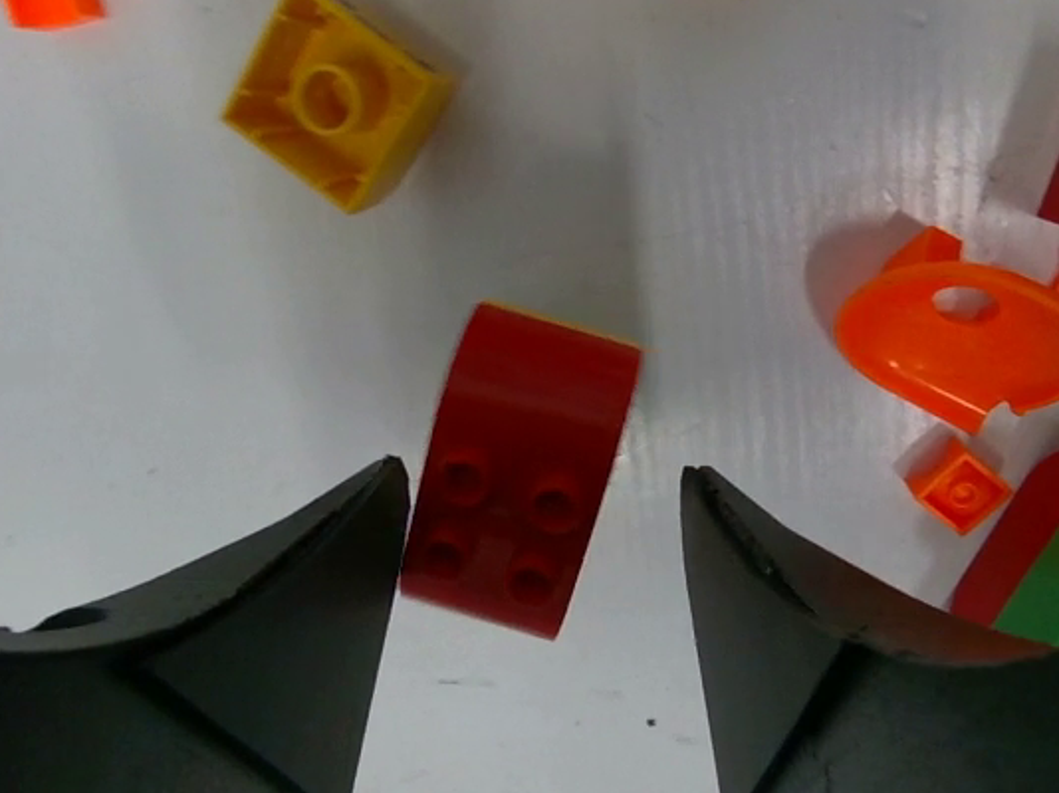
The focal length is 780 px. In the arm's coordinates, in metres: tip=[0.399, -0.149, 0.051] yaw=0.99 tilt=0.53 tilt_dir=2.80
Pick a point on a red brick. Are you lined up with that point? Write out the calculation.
Red brick: at (520, 470)
Going straight down, the gripper lands at: (541, 481)
Offset right in the picture ~ -0.002 m
Offset up in the picture ~ 0.010 m
Picture right, in the arm's axes = (cos(yaw), sin(yaw)) = (cos(0.99), sin(0.99)) = (0.549, 0.836)
Picture up, in the arm's axes = (-sin(yaw), cos(yaw)) = (-0.836, 0.549)
Move = offset right * picture right + offset up * picture up = -0.002 * (0.549, 0.836) + 0.010 * (-0.836, 0.549) = (-0.009, 0.004) m
Target = tip + move = (0.399, -0.149) + (-0.009, 0.004) = (0.390, -0.145) m
Distance to move = sqrt((-0.009)**2 + 0.004**2) = 0.010 m
Lined up (within 0.02 m)? 0.010 < 0.02, so yes
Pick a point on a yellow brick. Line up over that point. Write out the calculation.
Yellow brick: at (332, 92)
Going straight down, the gripper lands at: (541, 481)
Offset right in the picture ~ -0.047 m
Offset up in the picture ~ 0.070 m
Picture right, in the arm's axes = (cos(yaw), sin(yaw)) = (cos(0.99), sin(0.99)) = (0.549, 0.836)
Picture up, in the arm's axes = (-sin(yaw), cos(yaw)) = (-0.836, 0.549)
Move = offset right * picture right + offset up * picture up = -0.047 * (0.549, 0.836) + 0.070 * (-0.836, 0.549) = (-0.084, -0.001) m
Target = tip + move = (0.399, -0.149) + (-0.084, -0.001) = (0.315, -0.150) m
Distance to move = sqrt((-0.084)**2 + (-0.001)**2) = 0.084 m
Lined up to begin with (within 0.02 m)? 0.084 >= 0.02, so no
